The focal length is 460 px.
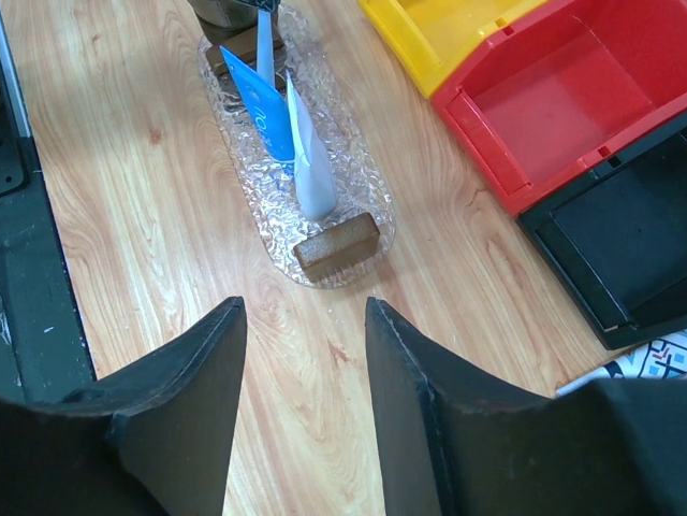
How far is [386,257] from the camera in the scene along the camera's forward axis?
39.8cm

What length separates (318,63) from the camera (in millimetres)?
432

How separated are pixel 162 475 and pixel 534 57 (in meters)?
0.45

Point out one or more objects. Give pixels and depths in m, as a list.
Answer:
- dark brown block (336, 245): 0.316 m

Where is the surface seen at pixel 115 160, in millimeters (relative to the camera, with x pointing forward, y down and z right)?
(419, -92, -216)

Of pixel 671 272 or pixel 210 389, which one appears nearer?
pixel 210 389

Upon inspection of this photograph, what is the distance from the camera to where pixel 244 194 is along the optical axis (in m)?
0.41

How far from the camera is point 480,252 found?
398 mm

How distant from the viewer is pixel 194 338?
10.5cm

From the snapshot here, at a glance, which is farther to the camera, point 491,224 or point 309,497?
point 491,224

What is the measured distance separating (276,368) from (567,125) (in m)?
0.33

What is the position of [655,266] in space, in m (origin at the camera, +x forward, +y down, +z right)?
(0.391, 0.006, 0.251)

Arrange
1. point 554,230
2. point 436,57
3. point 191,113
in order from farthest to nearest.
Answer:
point 191,113
point 436,57
point 554,230

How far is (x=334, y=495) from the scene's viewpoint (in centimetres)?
36.4

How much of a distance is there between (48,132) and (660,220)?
556 millimetres

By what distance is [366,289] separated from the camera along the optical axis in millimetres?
393

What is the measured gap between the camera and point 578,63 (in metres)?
0.42

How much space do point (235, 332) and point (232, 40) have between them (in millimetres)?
295
